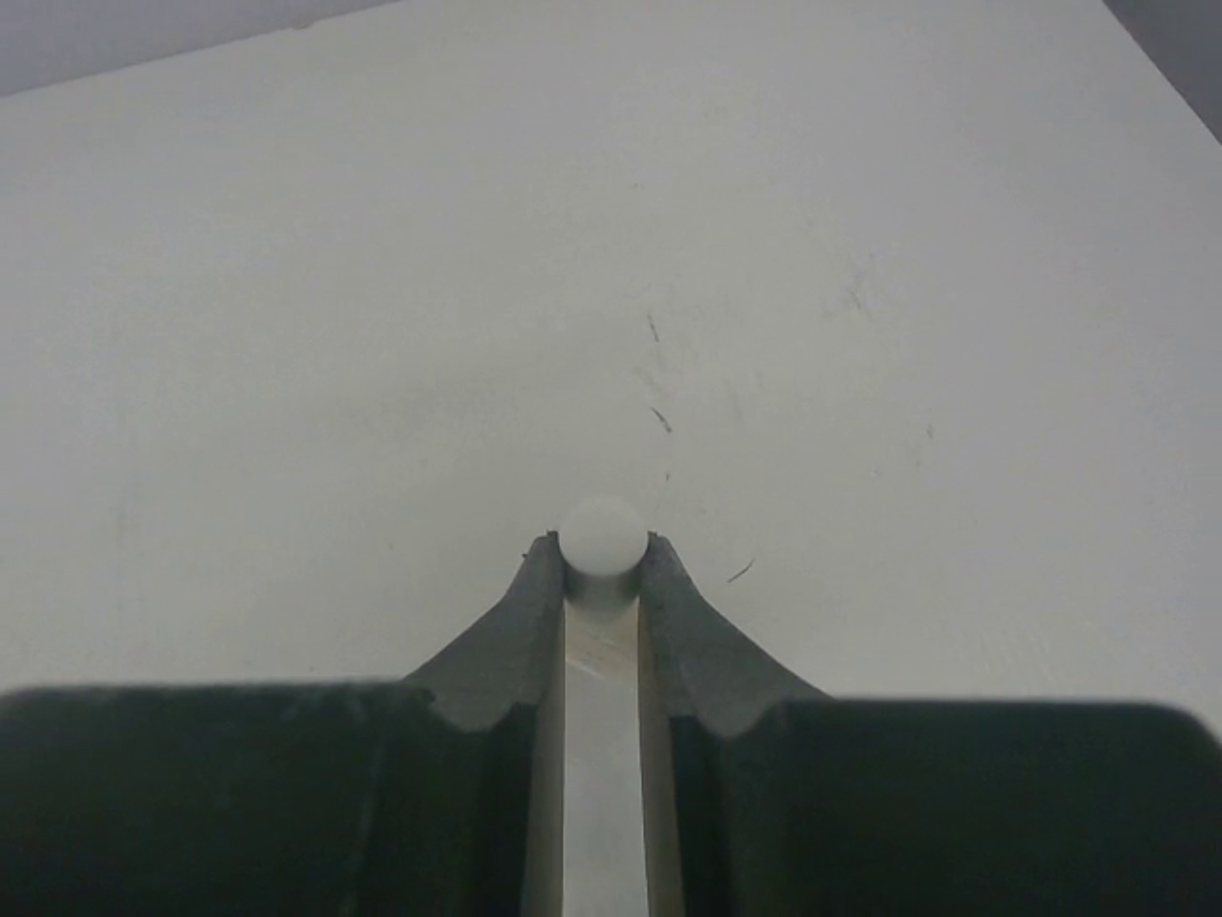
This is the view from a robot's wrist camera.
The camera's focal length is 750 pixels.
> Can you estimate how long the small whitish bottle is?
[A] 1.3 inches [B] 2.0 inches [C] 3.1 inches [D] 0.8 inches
D
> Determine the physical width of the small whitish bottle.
0.5 inches
